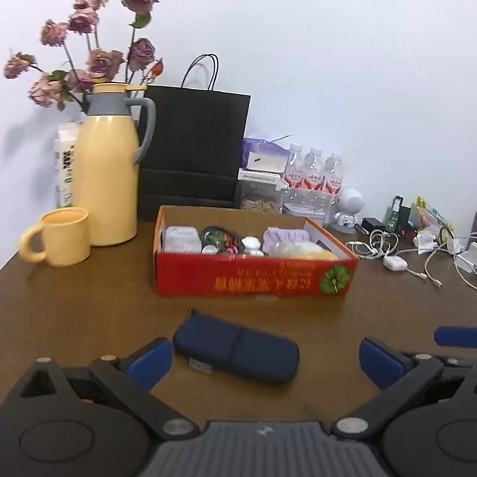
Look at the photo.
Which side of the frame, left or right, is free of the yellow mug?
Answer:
Right.
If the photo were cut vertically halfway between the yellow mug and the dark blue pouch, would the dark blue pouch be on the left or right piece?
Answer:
Right.
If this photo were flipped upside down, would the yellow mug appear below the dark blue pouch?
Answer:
Yes.
